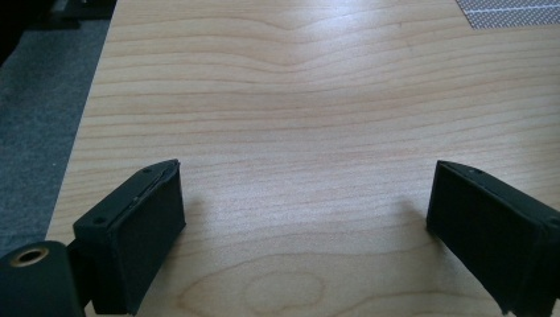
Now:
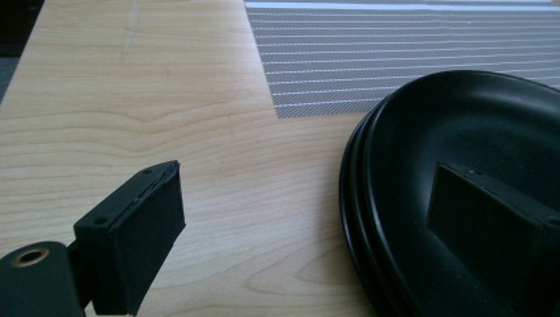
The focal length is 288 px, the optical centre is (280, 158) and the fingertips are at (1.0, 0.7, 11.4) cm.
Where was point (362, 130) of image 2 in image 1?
out of view
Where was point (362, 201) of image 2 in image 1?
out of view
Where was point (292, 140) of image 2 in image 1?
[502, 57]
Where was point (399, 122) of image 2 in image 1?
out of view
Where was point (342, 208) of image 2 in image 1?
out of view
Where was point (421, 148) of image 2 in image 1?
out of view
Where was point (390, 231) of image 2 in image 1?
out of view
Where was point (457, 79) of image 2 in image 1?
out of view
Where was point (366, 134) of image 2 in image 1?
out of view
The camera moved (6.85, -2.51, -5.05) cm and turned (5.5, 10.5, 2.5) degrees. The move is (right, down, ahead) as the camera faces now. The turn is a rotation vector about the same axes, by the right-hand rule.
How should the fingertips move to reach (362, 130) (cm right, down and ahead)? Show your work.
In image 1: out of view, so can't triangulate
Depth by eye ≈ 17.0 cm
Right of the camera = (x − centre x) × depth / focal length = (362 − 280) × 17.0 / 288 = 4.8 cm
Down from the camera = (y − centre y) × depth / focal length = (130 − 158) × 17.0 / 288 = -1.7 cm
Offset = (right, down, depth) − fingertips = (4.8, -1.7, 17.0) − (1.0, 0.7, 11.4) = (3.8, -2.4, 5.6) cm
Would closing now pinch that exact spot? no
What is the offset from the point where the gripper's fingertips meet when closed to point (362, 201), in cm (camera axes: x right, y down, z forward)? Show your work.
In image 1: out of view, so can't triangulate
Depth by eye ≈ 14.0 cm
Right of the camera = (x − centre x) × depth / focal length = (362 − 280) × 14.0 / 288 = 4.0 cm
Down from the camera = (y − centre y) × depth / focal length = (201 − 158) × 14.0 / 288 = 2.1 cm
Offset = (right, down, depth) − fingertips = (4.0, 2.1, 14.0) − (1.0, 0.7, 11.4) = (3.0, 1.4, 2.6) cm
Would closing now pinch that exact spot? no
